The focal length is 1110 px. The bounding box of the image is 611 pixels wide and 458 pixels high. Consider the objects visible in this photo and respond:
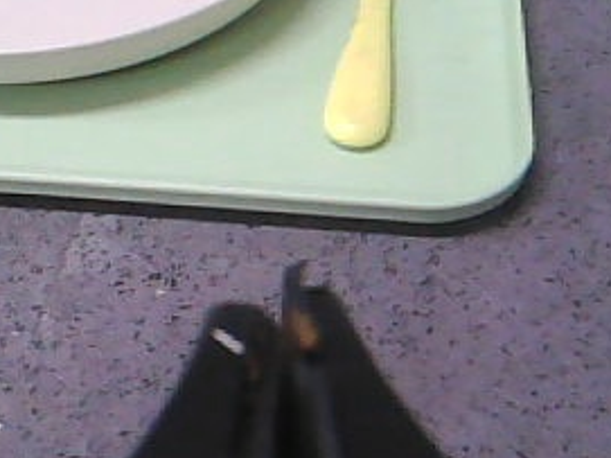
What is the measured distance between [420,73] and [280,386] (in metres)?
0.309

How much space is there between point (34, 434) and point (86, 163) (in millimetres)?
102

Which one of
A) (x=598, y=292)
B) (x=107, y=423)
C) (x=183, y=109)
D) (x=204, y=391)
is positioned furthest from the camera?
(x=183, y=109)

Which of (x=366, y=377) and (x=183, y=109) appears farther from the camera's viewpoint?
(x=183, y=109)

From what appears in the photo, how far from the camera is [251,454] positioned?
0.086 meters

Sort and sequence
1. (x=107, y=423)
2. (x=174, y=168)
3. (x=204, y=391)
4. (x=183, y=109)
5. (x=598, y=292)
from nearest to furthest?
1. (x=204, y=391)
2. (x=107, y=423)
3. (x=598, y=292)
4. (x=174, y=168)
5. (x=183, y=109)

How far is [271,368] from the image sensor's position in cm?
9.8

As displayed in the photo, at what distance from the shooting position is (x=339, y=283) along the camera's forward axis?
32.7 cm

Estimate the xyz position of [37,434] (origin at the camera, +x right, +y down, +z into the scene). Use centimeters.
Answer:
(-6.8, 5.2, 29.0)

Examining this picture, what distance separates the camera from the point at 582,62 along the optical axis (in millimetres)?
402

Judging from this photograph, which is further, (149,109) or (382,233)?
(149,109)

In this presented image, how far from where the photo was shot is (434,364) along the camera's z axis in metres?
0.305

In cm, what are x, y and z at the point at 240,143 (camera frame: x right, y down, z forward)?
(-2.2, -2.8, 36.8)

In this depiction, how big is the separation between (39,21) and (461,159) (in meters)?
0.174

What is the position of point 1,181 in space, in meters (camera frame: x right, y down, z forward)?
(-0.094, -0.014, 0.342)

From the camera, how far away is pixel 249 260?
0.333 meters

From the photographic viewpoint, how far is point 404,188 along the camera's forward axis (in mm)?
349

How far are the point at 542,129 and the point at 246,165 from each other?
100 mm

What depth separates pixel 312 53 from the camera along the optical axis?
40.5cm

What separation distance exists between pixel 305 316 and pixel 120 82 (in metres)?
0.298

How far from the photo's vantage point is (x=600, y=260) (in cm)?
33.2

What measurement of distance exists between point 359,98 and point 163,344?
0.373 ft

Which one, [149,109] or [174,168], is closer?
[174,168]
